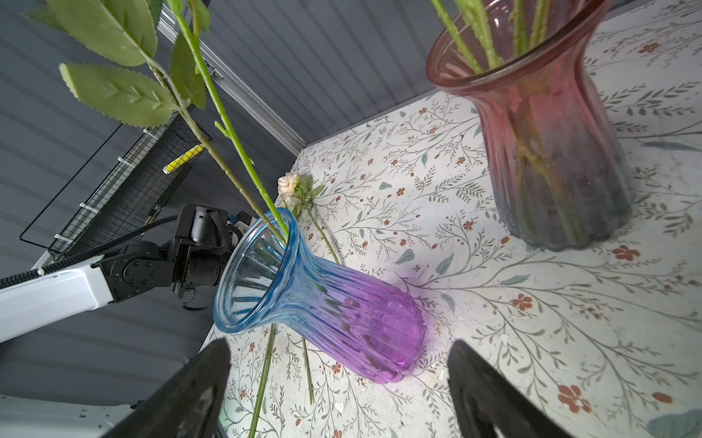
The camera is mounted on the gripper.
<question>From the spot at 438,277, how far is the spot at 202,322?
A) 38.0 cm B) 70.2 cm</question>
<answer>B) 70.2 cm</answer>
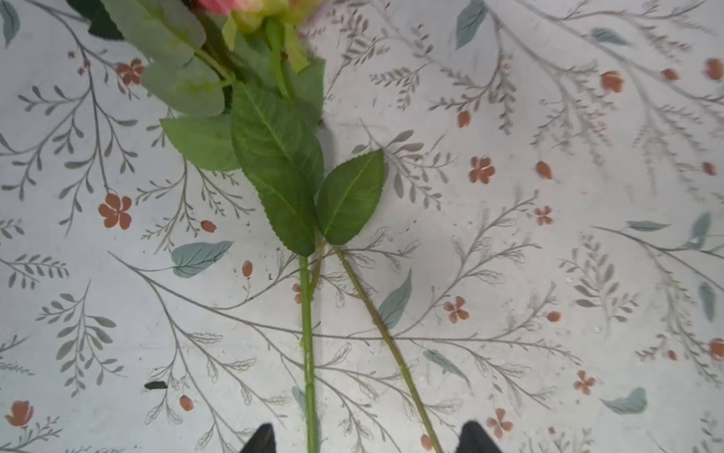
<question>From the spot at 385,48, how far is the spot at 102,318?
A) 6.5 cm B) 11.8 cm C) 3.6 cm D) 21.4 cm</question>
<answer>D) 21.4 cm</answer>
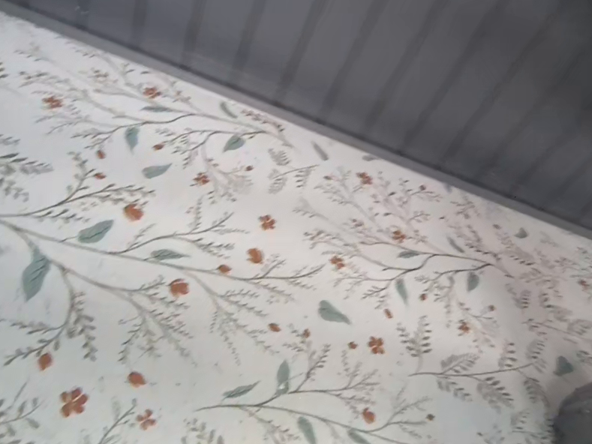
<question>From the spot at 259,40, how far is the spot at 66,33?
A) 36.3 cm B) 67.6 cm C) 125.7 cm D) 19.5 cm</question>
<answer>D) 19.5 cm</answer>
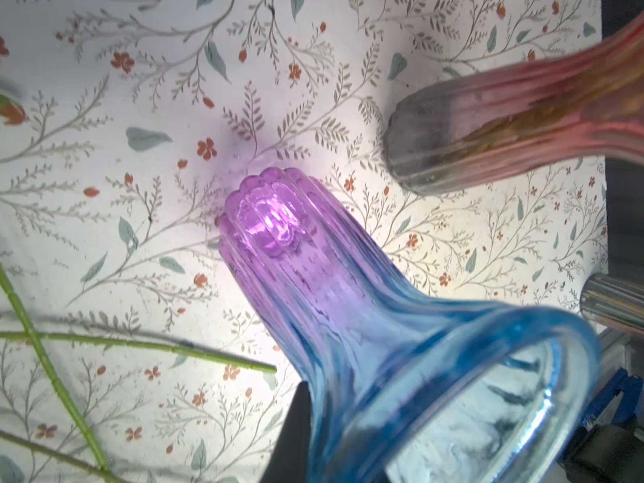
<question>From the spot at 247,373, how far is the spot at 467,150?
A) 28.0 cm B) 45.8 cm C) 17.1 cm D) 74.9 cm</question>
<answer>A) 28.0 cm</answer>
